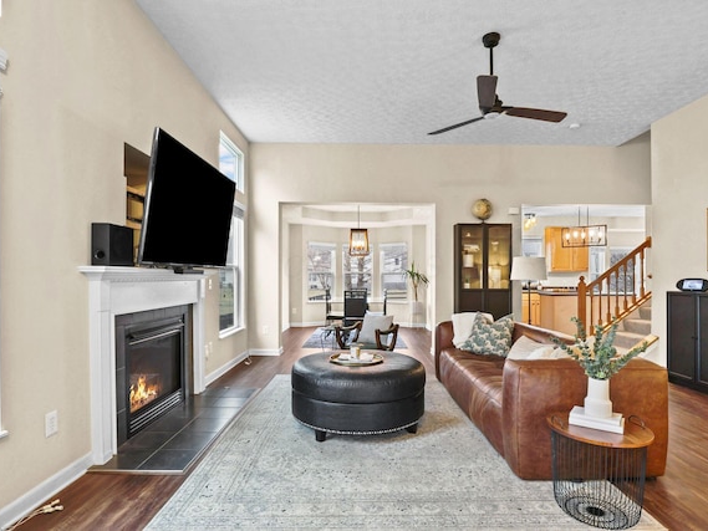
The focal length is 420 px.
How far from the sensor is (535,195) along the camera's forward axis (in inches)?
254

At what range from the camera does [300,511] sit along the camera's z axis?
221 centimetres

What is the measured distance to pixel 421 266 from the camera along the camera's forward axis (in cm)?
1013

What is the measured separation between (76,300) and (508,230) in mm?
5546

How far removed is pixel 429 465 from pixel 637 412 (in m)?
1.28

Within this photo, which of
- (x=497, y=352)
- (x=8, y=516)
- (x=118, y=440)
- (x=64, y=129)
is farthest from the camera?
(x=497, y=352)

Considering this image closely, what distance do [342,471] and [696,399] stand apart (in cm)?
389

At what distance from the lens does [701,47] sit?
142 inches

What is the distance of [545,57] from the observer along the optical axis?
384 centimetres

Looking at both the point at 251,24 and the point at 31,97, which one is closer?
the point at 31,97

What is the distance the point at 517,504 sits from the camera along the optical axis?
2.26 metres

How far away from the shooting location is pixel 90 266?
2697 millimetres

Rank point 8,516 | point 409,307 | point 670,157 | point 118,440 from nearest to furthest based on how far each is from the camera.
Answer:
point 8,516 → point 118,440 → point 670,157 → point 409,307

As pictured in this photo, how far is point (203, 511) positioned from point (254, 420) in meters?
1.35

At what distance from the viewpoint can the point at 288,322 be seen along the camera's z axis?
9.92m

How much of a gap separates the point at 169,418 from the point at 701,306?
17.8ft

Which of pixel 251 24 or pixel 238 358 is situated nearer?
pixel 251 24

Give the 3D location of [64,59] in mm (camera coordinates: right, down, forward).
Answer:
(-1689, -1204, 2506)

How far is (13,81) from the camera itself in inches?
84.1

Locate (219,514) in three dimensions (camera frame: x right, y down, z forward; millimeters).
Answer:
(-687, 1276, 2188)

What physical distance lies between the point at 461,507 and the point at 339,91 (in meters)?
4.01

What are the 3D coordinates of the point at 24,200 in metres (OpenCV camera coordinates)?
(-1.69, -0.33, 2.21)
